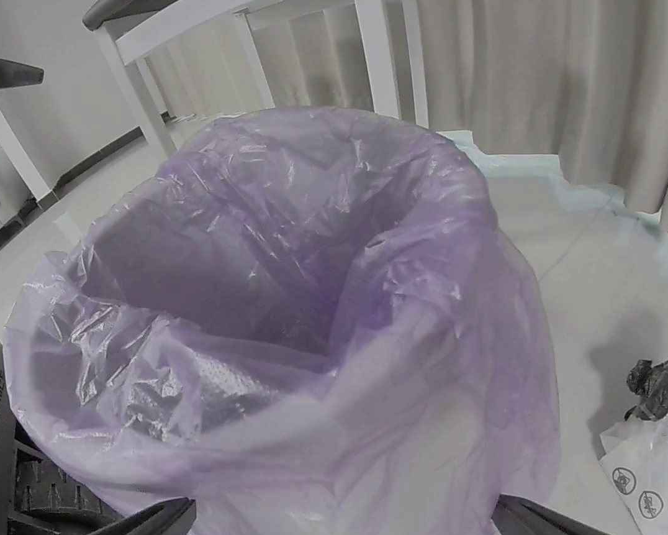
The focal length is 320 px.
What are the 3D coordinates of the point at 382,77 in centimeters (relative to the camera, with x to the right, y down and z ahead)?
(4.9, -20.2, 32.6)

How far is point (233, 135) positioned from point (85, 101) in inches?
121.38

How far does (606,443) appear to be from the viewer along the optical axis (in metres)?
0.192

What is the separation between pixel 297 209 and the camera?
0.700 feet

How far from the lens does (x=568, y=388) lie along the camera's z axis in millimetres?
263

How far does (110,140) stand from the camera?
2491 mm

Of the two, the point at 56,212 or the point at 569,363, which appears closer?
the point at 569,363

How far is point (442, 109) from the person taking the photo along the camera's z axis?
2.447 ft

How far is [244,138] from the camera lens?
0.701ft

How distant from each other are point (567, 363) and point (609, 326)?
8.8 cm

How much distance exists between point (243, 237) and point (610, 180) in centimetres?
63.3

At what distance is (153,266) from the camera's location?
0.696 ft

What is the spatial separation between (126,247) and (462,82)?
2.546 feet

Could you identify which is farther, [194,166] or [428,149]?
[194,166]

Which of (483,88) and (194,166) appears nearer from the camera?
(194,166)

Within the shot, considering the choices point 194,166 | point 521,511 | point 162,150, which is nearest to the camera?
point 521,511

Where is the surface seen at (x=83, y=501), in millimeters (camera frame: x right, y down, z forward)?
(-232, 194, 193)

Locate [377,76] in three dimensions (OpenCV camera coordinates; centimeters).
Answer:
(4.4, -20.4, 32.6)

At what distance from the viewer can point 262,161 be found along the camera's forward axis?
8.39 inches

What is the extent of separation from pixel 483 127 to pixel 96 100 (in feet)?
9.860

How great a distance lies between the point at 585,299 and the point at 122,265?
18.85 inches

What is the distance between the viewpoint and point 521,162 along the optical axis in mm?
636

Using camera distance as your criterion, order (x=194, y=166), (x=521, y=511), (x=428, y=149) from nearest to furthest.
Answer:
(x=521, y=511) < (x=428, y=149) < (x=194, y=166)
